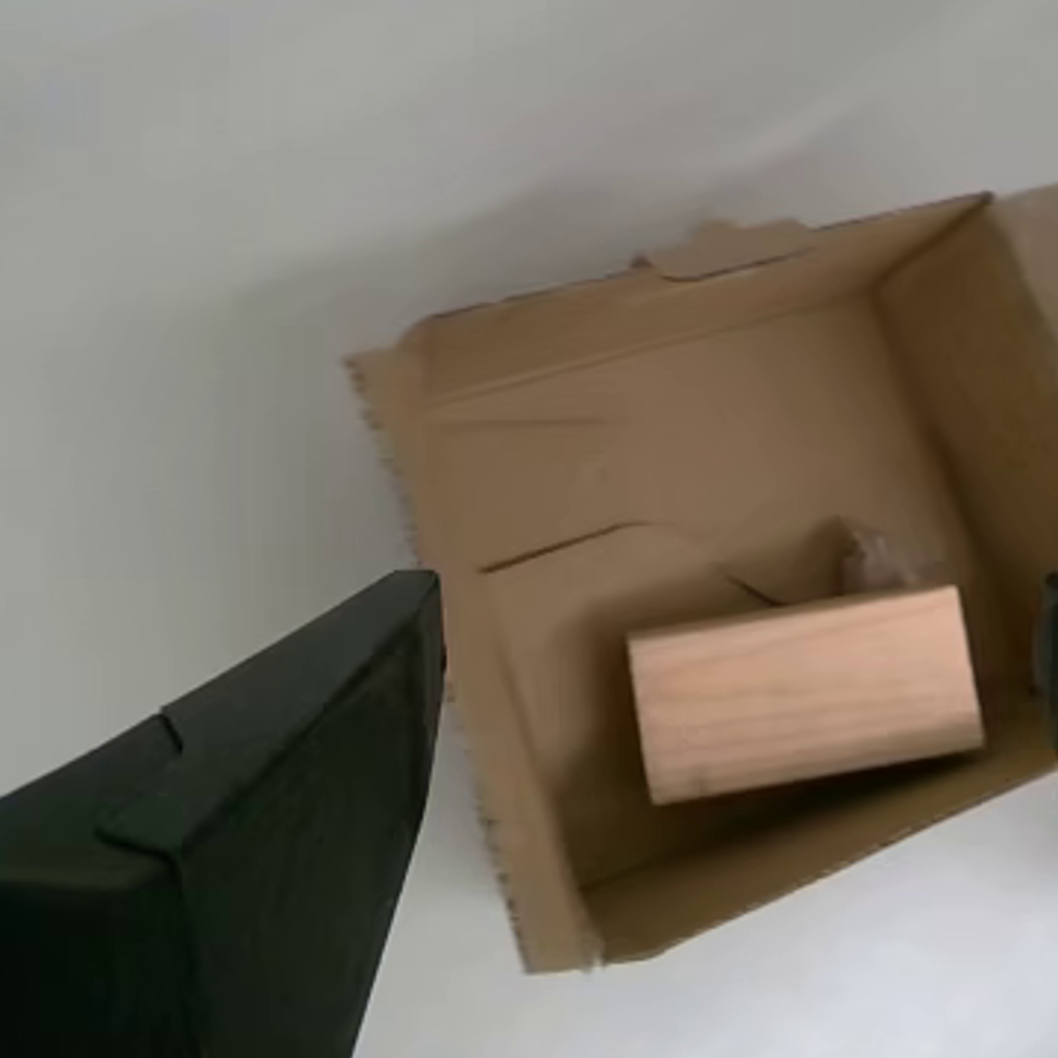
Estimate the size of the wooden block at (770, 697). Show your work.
Physical span ≈ 12.1 cm
Opposite edges: (640, 721), (967, 663)
Span in pixels = √((967 − 640)² + (721 − 663)²) = 332 px
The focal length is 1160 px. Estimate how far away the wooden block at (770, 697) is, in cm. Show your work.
Distance from the camera = focal length × physical span ÷ span in pixels = 1160 × 12.1 ÷ 332 = 42.3 cm
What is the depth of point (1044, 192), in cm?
41.6
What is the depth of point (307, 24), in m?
0.489
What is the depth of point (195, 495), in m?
0.430
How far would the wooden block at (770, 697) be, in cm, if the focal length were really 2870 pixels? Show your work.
Distance from the camera = focal length × physical span ÷ span in pixels = 2870 × 12.1 ÷ 332 = 104.6 cm
